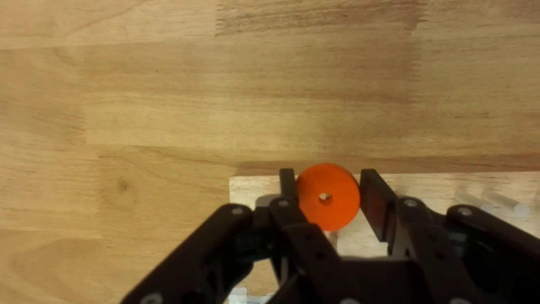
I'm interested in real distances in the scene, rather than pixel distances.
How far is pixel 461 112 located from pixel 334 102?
7.6cm

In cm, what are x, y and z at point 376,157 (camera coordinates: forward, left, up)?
(20.0, -6.8, -0.2)

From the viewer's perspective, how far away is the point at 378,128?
198 mm

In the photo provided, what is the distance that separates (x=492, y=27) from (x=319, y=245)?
17.6cm

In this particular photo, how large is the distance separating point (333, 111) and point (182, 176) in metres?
0.12

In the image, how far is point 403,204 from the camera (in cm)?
12.4

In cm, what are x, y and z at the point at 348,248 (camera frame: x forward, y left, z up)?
(20.5, -5.1, -6.2)

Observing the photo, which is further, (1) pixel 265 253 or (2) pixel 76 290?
(2) pixel 76 290

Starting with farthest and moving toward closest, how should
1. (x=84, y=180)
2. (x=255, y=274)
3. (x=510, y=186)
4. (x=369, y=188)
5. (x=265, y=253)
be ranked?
(x=84, y=180)
(x=255, y=274)
(x=510, y=186)
(x=369, y=188)
(x=265, y=253)

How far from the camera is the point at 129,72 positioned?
0.23 m

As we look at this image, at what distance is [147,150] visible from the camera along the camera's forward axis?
0.24 meters

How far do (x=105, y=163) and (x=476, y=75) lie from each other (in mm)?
266

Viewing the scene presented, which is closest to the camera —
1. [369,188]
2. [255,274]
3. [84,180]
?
[369,188]

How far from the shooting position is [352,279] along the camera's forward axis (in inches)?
3.04

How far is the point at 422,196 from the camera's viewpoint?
19.5 centimetres

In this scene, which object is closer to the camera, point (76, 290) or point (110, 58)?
point (110, 58)

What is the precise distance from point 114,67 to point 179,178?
99mm

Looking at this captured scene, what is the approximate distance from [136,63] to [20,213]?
0.555ft

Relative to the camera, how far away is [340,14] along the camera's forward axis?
0.20 m

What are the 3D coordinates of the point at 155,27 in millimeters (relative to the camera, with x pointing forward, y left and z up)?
(227, 85, 93)

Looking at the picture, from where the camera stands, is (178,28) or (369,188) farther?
(178,28)

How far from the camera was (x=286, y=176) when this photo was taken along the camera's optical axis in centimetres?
15.4

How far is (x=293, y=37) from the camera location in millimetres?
206
